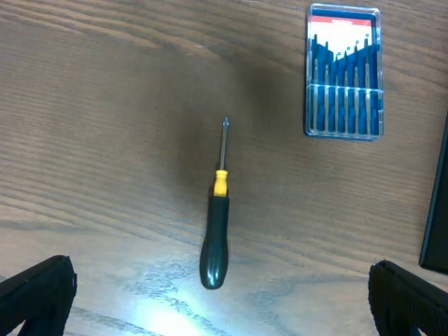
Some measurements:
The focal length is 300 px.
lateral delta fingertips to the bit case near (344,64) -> 0.118 m right.
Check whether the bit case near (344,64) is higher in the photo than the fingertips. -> Yes.
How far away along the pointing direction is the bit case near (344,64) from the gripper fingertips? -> Roughly 0.237 m.
